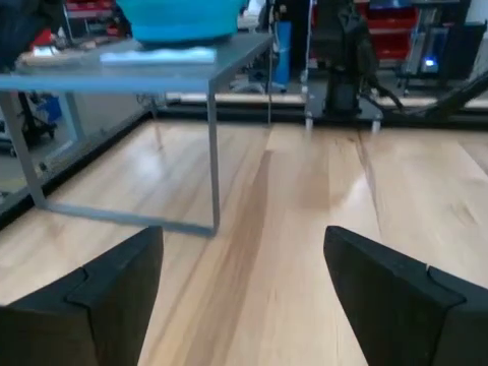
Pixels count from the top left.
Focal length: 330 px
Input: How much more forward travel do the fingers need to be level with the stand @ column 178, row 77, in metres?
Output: 0.177
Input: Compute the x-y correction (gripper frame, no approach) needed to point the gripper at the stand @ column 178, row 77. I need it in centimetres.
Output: 4.1 to the left, 4.7 up
